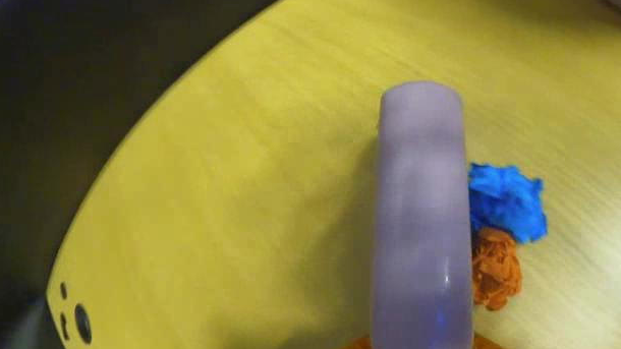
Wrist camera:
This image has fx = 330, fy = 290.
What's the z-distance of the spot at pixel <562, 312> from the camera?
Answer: 10.6 centimeters
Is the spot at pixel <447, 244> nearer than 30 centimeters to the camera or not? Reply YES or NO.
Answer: YES
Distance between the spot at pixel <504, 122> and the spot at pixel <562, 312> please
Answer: 12.3 centimeters
